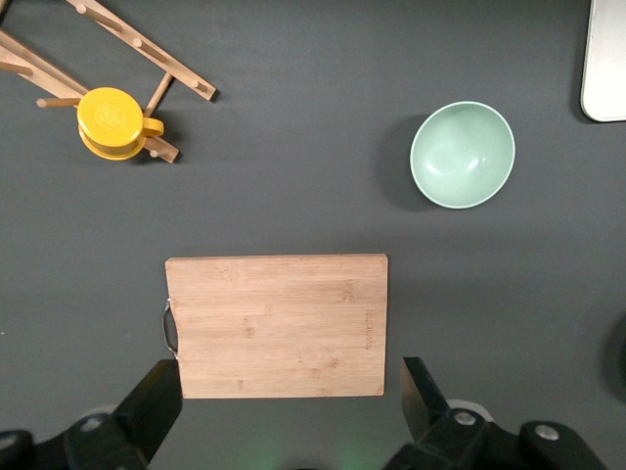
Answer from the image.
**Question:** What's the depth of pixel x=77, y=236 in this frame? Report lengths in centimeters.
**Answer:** 56.4

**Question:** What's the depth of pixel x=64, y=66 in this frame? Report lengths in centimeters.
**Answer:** 50.5

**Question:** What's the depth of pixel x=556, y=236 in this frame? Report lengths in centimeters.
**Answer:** 56.4

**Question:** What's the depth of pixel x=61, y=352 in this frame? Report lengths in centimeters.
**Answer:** 61.1

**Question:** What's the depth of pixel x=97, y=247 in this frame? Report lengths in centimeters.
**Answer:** 56.8

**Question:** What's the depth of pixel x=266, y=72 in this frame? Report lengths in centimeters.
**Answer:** 50.9

